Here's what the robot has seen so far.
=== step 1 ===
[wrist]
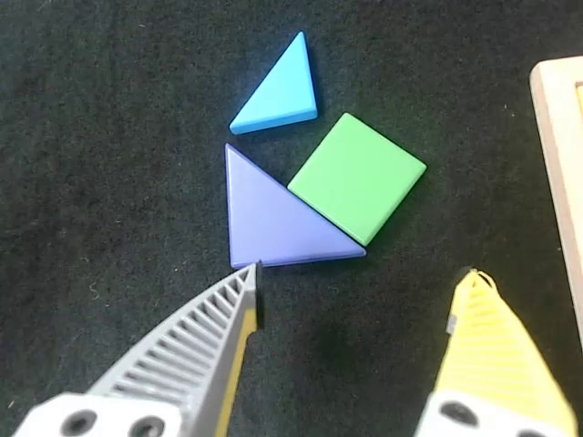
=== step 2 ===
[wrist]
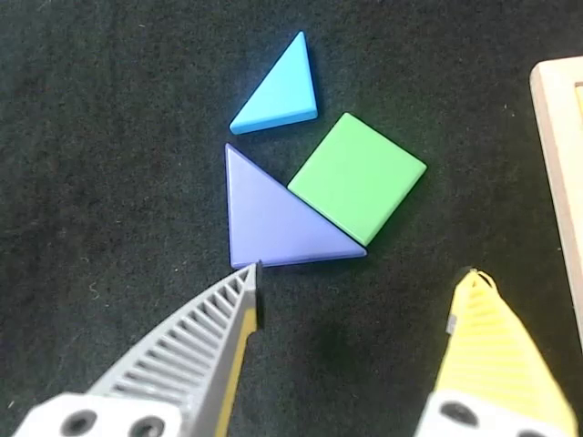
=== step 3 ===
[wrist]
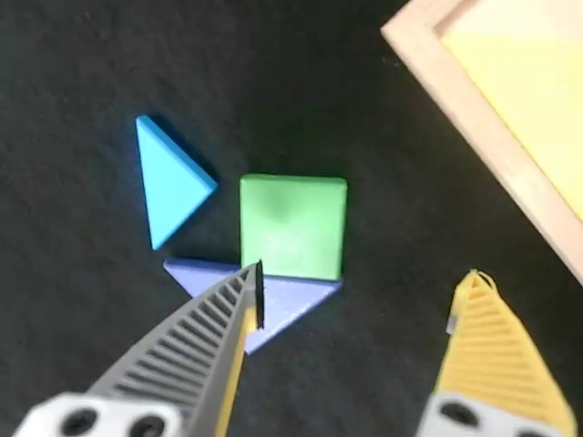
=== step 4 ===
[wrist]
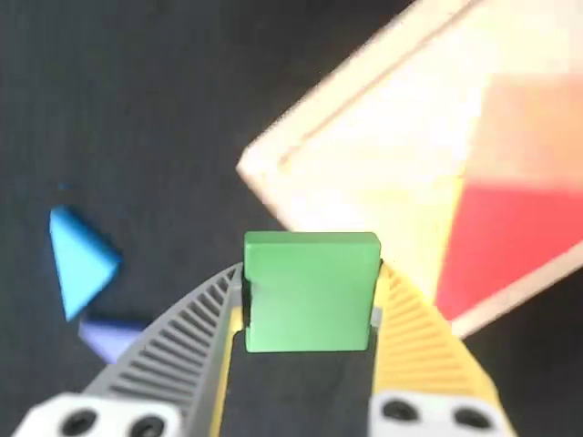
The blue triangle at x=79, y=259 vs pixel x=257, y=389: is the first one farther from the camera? nope
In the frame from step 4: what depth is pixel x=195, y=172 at approx. 16.1 centimeters
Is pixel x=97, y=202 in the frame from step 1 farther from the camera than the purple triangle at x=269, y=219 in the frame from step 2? yep
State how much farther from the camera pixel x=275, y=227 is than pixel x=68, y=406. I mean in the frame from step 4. approx. 9.6 centimeters
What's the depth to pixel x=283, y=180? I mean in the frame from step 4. approx. 15.5 centimeters
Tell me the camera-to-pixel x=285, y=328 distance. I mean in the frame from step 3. approx. 16.0 centimeters
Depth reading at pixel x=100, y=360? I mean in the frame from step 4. approx. 20.0 centimeters
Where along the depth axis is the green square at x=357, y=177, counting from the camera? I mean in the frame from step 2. approx. 14.0 centimeters
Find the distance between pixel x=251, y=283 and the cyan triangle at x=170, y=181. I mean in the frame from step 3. approx. 4.8 centimeters
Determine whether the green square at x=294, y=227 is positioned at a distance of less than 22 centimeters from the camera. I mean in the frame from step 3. yep
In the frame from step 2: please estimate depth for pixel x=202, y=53 approx. 17.5 centimeters
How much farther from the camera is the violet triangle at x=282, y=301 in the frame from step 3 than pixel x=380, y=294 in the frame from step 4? 3.0 centimeters
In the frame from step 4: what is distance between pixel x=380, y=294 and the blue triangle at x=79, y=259 approx. 12.1 centimeters
